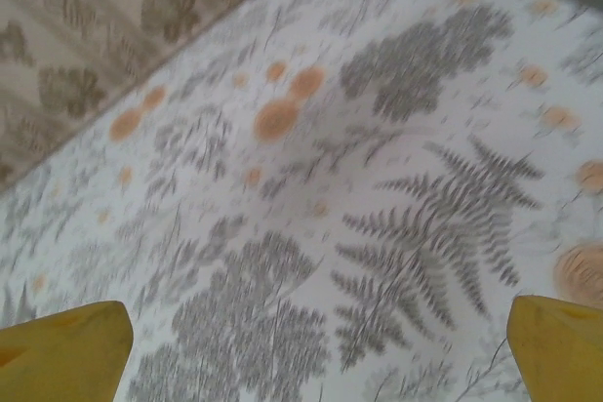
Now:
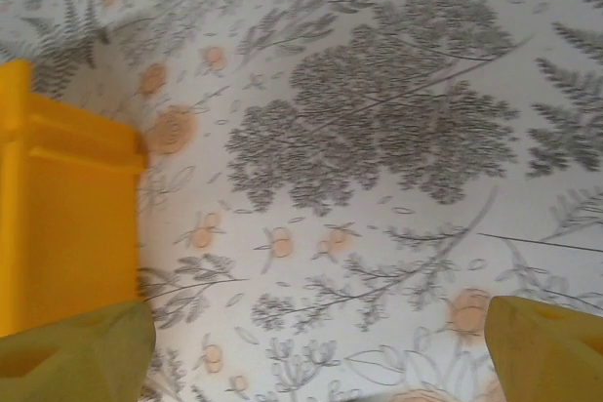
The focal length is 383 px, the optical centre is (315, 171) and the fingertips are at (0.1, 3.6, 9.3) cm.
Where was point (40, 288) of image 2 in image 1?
out of view
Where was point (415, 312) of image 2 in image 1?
out of view
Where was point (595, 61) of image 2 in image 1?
[365, 268]
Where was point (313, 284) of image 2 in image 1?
out of view
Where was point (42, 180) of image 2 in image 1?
out of view
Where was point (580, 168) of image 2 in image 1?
[374, 354]
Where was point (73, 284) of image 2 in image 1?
out of view
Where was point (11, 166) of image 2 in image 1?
out of view
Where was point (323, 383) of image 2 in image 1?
out of view
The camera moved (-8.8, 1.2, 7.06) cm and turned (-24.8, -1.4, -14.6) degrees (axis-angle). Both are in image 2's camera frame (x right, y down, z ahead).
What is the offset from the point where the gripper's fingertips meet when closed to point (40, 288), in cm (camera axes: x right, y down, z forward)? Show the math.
Match in image 1: out of view, so can't triangulate
Depth by eye: about 15.5 cm
Right of the camera: about -11.3 cm
Down from the camera: about 4.8 cm
From the fingertips = (right, down, depth) - fingertips = (-11.3, 4.8, 15.5) - (0.1, 3.6, 9.3) = (-11.4, 1.2, 6.2) cm
If I closed now, would that point be between the fingertips? no
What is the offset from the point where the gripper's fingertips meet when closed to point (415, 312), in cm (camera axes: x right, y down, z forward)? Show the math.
Match in image 1: out of view, so can't triangulate
Depth by eye: about 16.9 cm
Right of the camera = (x - centre x) * depth / focal length = (415 - 315) * 16.9 / 383 = 4.4 cm
Down from the camera = (y - centre y) * depth / focal length = (312 - 171) * 16.9 / 383 = 6.2 cm
From the fingertips = (right, down, depth) - fingertips = (4.4, 6.2, 16.9) - (0.1, 3.6, 9.3) = (4.3, 2.6, 7.6) cm
If I closed now, would that point be between the fingertips? no
